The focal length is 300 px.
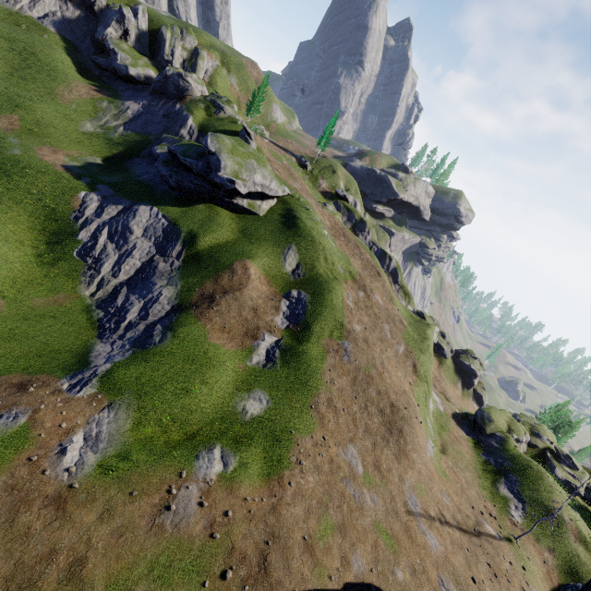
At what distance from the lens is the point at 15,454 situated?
13.9 meters

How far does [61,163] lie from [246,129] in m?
24.1

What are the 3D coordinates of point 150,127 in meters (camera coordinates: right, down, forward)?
(-22.11, -25.65, 45.22)

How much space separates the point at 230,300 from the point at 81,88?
4507cm

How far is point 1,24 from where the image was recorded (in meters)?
43.1

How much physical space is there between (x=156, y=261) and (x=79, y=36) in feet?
166

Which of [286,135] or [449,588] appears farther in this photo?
[286,135]

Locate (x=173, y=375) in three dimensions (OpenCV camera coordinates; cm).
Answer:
(-854, 558, 2062)

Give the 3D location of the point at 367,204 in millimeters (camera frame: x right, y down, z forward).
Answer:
(17341, -21758, 70688)

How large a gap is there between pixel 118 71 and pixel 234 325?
49424 millimetres

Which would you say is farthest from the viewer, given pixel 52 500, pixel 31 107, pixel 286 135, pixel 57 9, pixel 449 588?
pixel 286 135

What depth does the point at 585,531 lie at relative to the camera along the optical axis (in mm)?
25734

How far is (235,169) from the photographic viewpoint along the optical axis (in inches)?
1345

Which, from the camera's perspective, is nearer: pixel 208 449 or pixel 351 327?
pixel 208 449

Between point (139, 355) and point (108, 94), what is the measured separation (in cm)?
4829

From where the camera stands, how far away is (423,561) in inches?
681

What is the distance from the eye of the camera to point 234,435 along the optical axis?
1933cm

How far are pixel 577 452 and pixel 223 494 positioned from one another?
85.5 meters

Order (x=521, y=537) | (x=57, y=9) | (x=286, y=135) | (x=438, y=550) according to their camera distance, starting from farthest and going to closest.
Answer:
1. (x=286, y=135)
2. (x=57, y=9)
3. (x=521, y=537)
4. (x=438, y=550)

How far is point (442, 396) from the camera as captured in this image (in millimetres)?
43312

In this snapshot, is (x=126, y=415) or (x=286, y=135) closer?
(x=126, y=415)

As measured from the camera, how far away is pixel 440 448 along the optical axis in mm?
29344

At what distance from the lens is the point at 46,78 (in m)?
42.8
